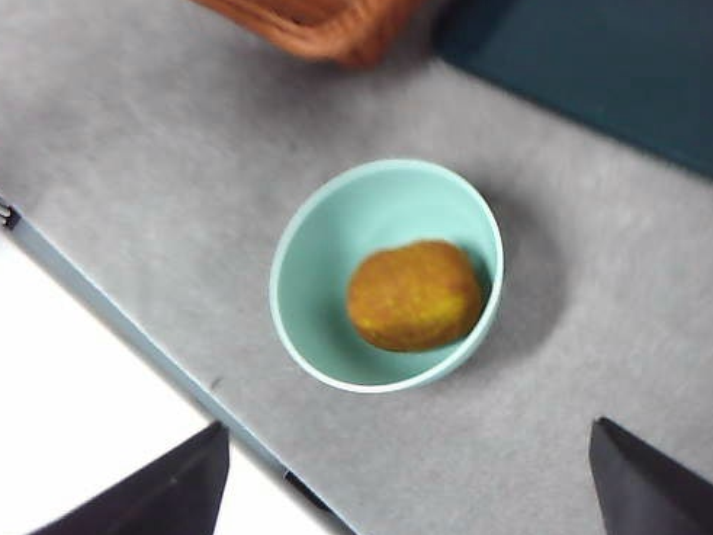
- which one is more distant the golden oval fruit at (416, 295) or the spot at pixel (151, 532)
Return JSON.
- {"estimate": "golden oval fruit at (416, 295)"}
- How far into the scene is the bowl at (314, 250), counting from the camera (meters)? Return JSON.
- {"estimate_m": 0.355}
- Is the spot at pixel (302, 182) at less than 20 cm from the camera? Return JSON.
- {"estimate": false}
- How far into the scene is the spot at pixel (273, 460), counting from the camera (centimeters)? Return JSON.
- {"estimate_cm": 37.1}
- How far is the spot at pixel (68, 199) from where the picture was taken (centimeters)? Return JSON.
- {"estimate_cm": 49.5}
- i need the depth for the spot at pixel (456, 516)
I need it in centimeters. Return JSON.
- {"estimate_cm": 31.7}
